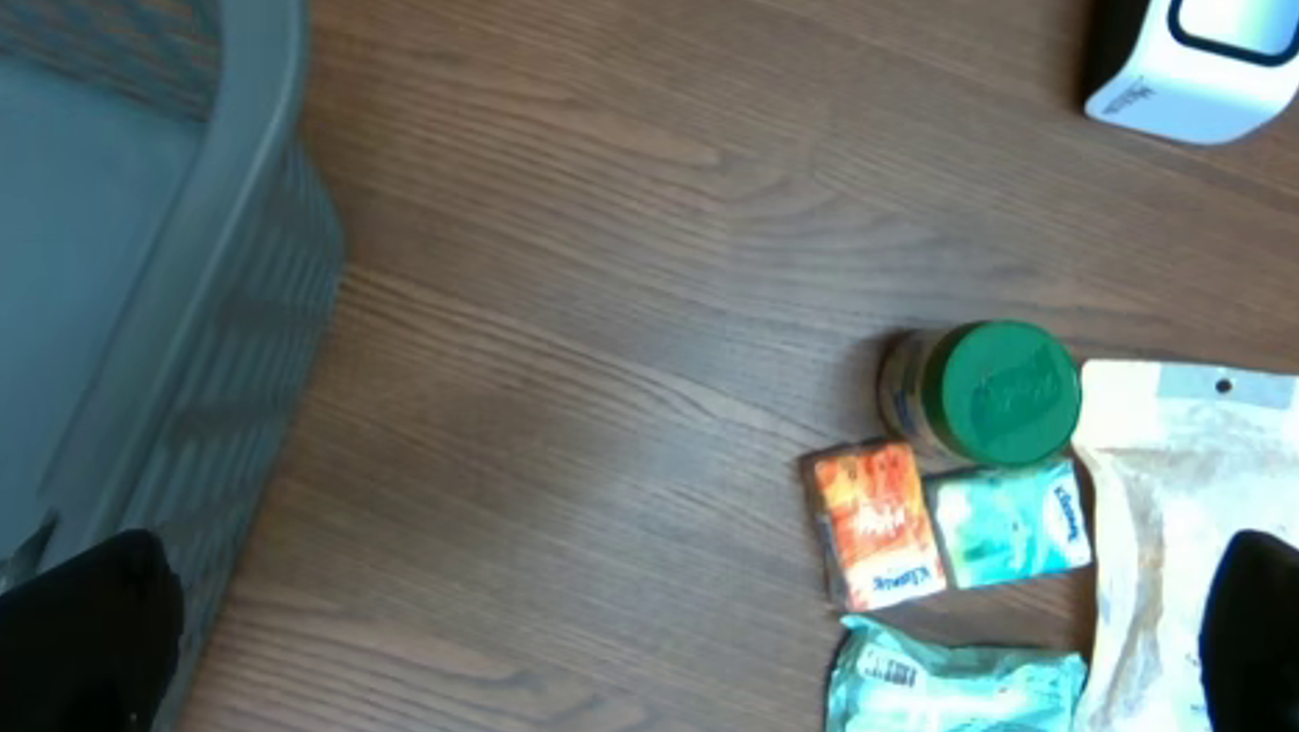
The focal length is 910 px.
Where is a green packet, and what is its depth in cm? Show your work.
Pixel: (1011, 527)
Edge pixels: (938, 535), (1080, 507)
Apparent size = sqrt((1080 - 938)**2 + (535 - 507)**2) = 145 px
Physical size ~ 7.5 cm
Depth = focal length * physical size / apparent size = 910 * 7.5 / 145 = 47.1 cm
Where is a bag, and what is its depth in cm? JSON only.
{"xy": [1222, 449], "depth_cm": 46.7}
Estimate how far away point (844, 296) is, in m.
0.486
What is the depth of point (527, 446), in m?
0.463
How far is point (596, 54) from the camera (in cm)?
49.3
